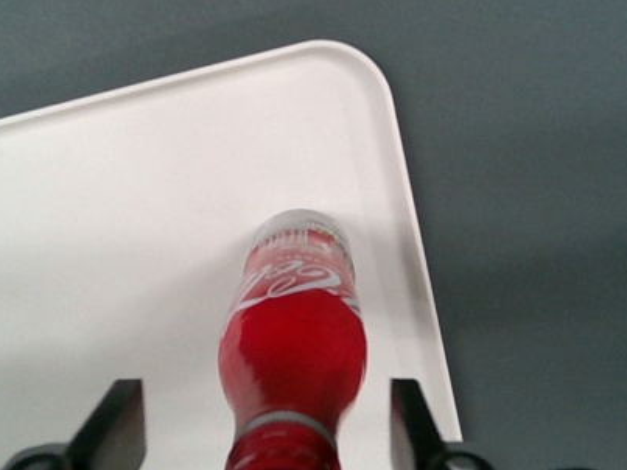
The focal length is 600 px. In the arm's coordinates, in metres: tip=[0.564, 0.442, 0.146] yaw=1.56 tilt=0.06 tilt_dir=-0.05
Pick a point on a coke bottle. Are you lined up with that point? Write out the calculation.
Coke bottle: pixel (291, 361)
Going straight down, the gripper lands at: (259, 404)
Gap right in the picture ≈ 0.008 m
Gap up in the picture ≈ 0.004 m
Picture right, in the arm's axes = (cos(yaw), sin(yaw)) = (cos(1.56), sin(1.56)) = (0.011, 1.000)
Picture up, in the arm's axes = (-sin(yaw), cos(yaw)) = (-1.000, 0.011)
Move = gap right × picture right + gap up × picture up = 0.008 × (0.011, 1.000) + 0.004 × (-1.000, 0.011) = (-0.004, 0.008) m
New position = tip + move = (0.564, 0.442) + (-0.004, 0.008) = (0.560, 0.450) m
Length of the move = √((-0.004)² + 0.008²) = 0.009 m
Lined up (within 0.02 m)? 0.009 < 0.02, so yes
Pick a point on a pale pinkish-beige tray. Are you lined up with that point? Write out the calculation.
Pale pinkish-beige tray: pixel (25, 245)
Going straight down, the gripper lands at: (259, 404)
Gap right in the picture ≈ -0.132 m
Gap up in the picture ≈ 0.002 m
Picture right, in the arm's axes = (cos(yaw), sin(yaw)) = (cos(1.56), sin(1.56)) = (0.011, 1.000)
Picture up, in the arm's axes = (-sin(yaw), cos(yaw)) = (-1.000, 0.011)
Move = gap right × picture right + gap up × picture up = -0.132 × (0.011, 1.000) + 0.002 × (-1.000, 0.011) = (-0.003, -0.132) m
New position = tip + move = (0.564, 0.442) + (-0.003, -0.132) = (0.561, 0.310) m
Length of the move = √((-0.003)² + (-0.132)²) = 0.132 m
Lined up (within 0.02 m)? 0.132 ≥ 0.02, so no
